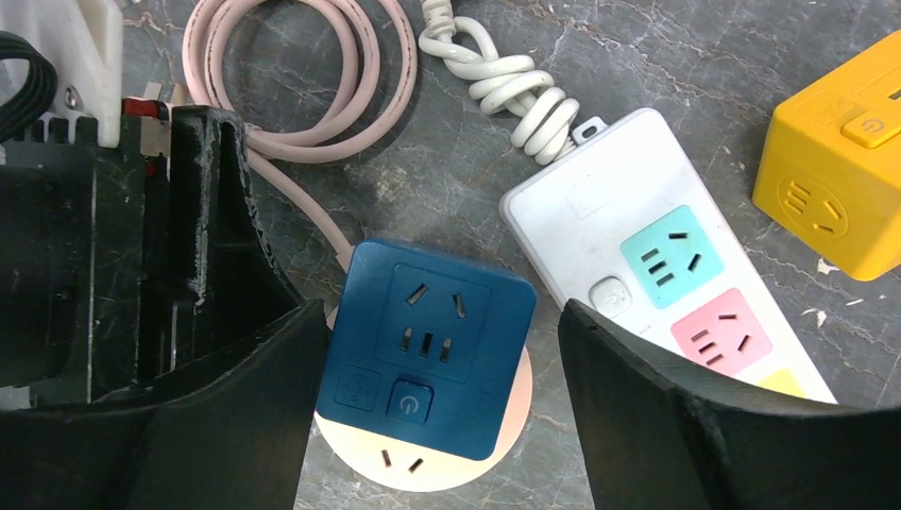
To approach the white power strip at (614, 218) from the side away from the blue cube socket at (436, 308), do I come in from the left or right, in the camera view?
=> Right.
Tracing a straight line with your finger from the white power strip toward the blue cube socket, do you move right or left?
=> Left.
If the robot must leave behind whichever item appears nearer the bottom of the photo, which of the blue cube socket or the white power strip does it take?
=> The white power strip.
